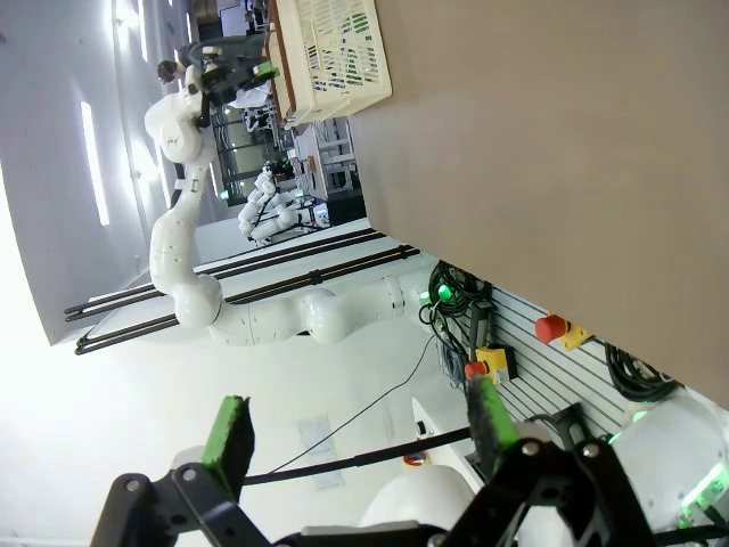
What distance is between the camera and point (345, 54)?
718 millimetres

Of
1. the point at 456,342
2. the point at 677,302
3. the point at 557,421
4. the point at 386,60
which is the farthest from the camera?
the point at 456,342

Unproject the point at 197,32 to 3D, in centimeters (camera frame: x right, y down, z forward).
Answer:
(-299.6, -446.4, 599.1)

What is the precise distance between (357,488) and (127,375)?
155.0 cm

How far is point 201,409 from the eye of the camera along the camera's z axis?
1.976 m

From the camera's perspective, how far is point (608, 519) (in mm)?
82

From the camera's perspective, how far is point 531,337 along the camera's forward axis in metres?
0.753

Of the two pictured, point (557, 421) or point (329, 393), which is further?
point (329, 393)

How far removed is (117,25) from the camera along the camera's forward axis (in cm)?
318.9

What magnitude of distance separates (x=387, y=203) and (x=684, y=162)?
79.5 centimetres

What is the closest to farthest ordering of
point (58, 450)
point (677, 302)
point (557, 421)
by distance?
point (677, 302), point (557, 421), point (58, 450)

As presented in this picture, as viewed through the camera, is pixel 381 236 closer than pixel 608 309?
No

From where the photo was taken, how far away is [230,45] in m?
2.556

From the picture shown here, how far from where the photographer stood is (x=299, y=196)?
392.2cm

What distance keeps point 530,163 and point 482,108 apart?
114 mm

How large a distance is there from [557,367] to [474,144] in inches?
16.65

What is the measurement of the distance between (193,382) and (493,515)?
2106 mm

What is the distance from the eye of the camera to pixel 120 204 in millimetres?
3092

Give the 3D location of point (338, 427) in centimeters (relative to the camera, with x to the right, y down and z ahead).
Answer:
(-14.5, 82.4, 220.7)

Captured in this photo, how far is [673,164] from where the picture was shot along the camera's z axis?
24.2 cm

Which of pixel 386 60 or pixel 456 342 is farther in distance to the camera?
pixel 456 342

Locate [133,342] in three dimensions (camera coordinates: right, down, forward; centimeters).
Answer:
(-114.9, 30.4, 180.7)

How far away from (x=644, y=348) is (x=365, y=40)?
0.721 metres
